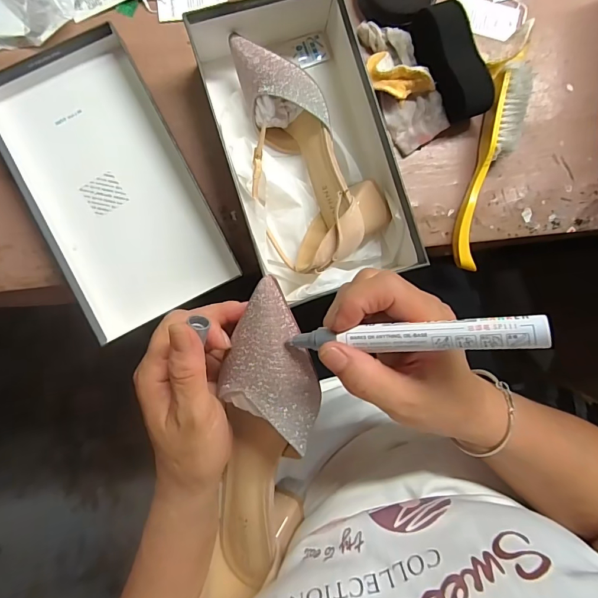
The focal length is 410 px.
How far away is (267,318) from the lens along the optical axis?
249mm

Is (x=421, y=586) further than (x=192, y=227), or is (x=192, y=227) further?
(x=192, y=227)

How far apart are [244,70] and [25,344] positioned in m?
1.127

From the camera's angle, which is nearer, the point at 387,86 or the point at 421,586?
the point at 421,586

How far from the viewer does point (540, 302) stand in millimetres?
1012

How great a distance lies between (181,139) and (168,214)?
3.57 inches

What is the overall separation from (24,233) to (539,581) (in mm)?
524

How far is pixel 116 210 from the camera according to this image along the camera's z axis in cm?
44.6

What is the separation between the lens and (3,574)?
1.121 metres

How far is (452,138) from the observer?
470mm

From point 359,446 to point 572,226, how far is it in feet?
1.210

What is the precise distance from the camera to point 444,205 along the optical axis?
0.470 metres

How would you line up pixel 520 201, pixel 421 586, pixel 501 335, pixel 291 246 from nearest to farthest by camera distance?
pixel 501 335
pixel 421 586
pixel 291 246
pixel 520 201

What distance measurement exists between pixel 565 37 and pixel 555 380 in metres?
0.886

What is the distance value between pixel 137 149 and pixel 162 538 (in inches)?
14.71

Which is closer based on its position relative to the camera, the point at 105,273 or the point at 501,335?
the point at 501,335

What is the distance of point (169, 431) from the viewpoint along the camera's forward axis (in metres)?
0.249

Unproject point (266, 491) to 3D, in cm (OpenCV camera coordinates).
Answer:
(-2.4, 13.8, 31.4)

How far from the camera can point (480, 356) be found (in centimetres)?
127.4

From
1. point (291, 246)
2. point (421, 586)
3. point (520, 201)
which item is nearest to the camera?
point (421, 586)

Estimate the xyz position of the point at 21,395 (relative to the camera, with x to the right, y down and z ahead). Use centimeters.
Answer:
(-77.6, 26.0, 117.2)

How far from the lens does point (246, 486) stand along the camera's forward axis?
12.52 inches

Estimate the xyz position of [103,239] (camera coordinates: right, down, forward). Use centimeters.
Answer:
(-21.8, -6.8, 44.7)
